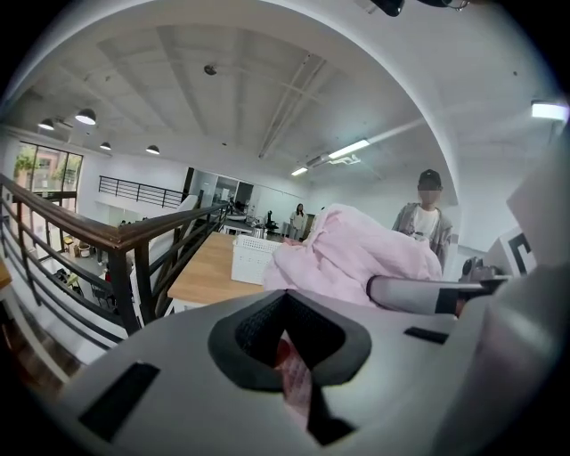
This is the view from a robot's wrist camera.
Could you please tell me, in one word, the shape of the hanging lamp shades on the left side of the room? Dome
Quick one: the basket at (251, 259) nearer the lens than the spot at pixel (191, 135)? yes
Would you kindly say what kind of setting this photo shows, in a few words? A bright indoor workspace with railings
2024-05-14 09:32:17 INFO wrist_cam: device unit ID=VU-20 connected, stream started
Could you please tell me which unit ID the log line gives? VU-20
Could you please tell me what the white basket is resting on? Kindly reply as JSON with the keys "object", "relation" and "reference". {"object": "white basket", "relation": "on", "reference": "wooden tabletop"}
